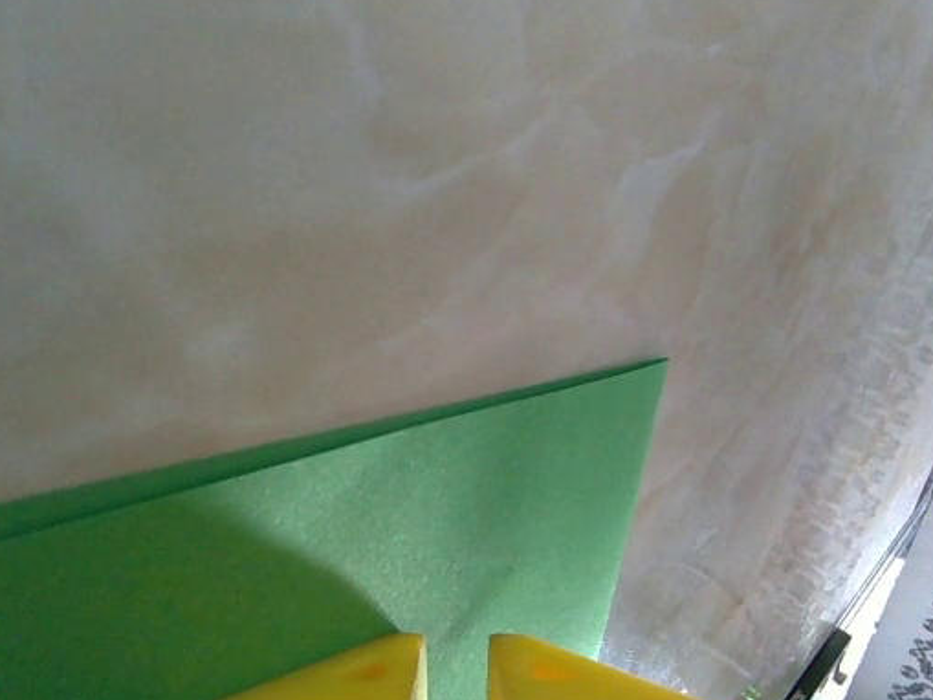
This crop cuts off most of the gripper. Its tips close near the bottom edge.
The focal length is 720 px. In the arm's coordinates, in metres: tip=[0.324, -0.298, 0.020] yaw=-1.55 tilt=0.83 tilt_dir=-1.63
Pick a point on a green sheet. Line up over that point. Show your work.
Green sheet: pixel (142, 600)
Going straight down, the gripper lands at: (430, 649)
Offset right in the picture ≈ -0.033 m
Offset up in the picture ≈ 0.033 m
Picture right, in the arm's axes = (cos(yaw), sin(yaw)) = (cos(-1.55), sin(-1.55)) = (0.021, -1.000)
Picture up, in the arm's axes = (-sin(yaw), cos(yaw)) = (1.000, 0.021)
Move = offset right × picture right + offset up × picture up = -0.033 × (0.021, -1.000) + 0.033 × (1.000, 0.021) = (0.032, 0.034) m
Target = tip + move = (0.324, -0.298) + (0.032, 0.034) = (0.356, -0.264) m
Length of the move = √(0.032² + 0.034²) = 0.047 m
Already lined up (within 0.02 m)? 0.047 ≥ 0.02, so no
